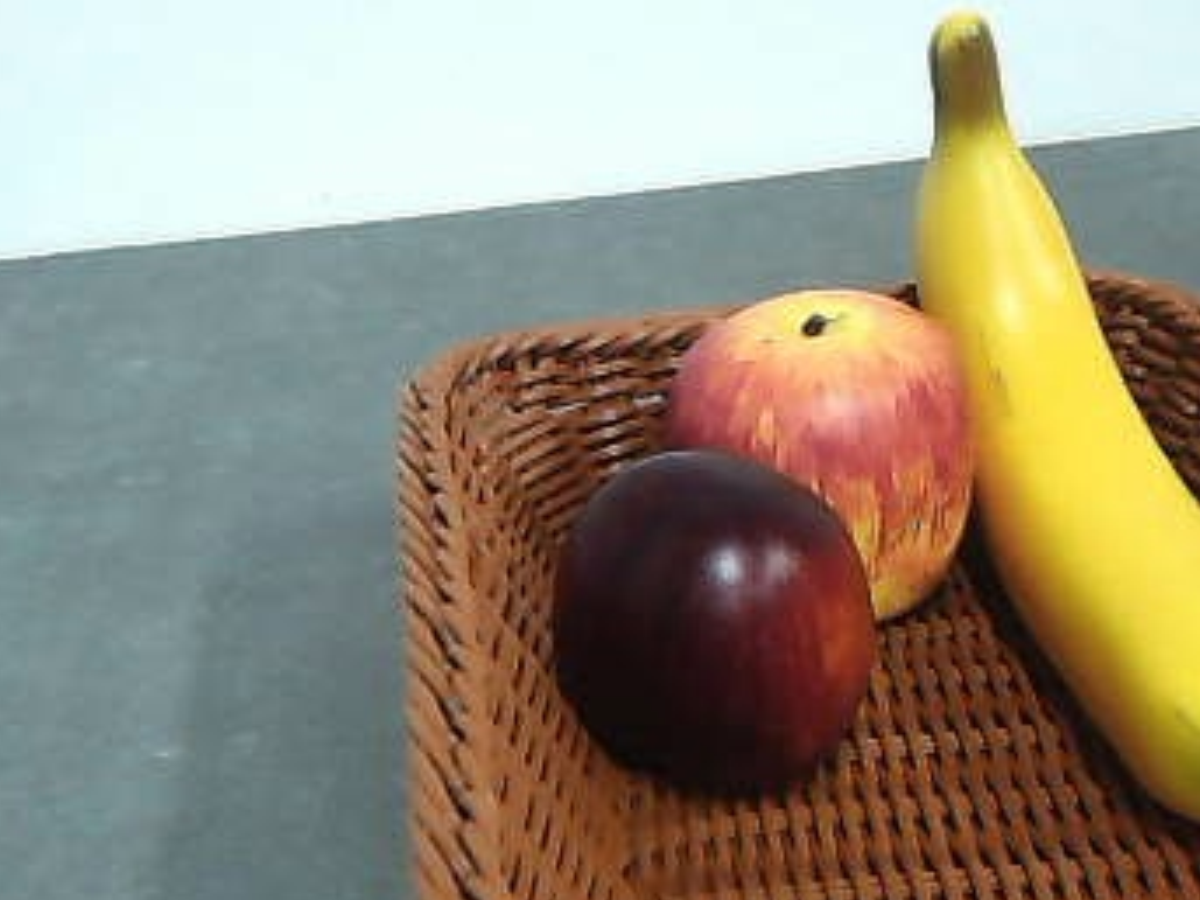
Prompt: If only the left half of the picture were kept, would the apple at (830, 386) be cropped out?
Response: Yes

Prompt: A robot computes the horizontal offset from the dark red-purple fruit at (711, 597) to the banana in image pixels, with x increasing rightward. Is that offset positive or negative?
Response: Positive

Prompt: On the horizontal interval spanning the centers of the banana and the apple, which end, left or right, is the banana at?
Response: Right

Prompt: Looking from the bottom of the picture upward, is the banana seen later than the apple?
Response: No

